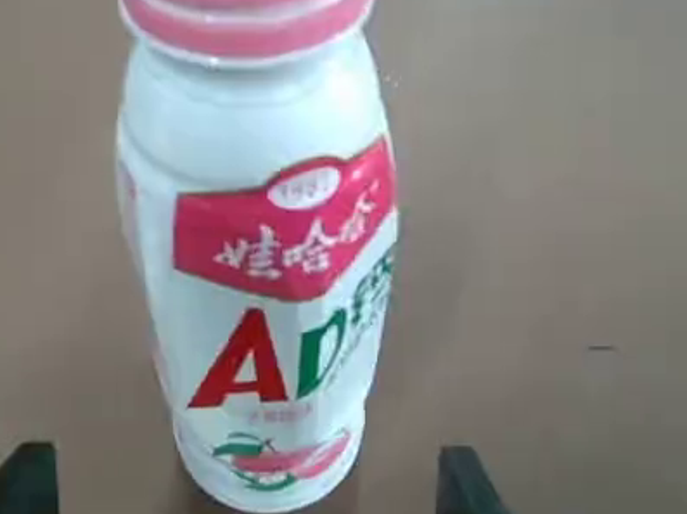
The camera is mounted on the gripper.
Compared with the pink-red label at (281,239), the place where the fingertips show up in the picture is lower.
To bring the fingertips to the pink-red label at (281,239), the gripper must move 8 millimetres right, 55 millimetres up and 30 millimetres back.
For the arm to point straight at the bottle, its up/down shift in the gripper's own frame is 61 millimetres up.
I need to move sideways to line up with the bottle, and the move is 4 millimetres right.
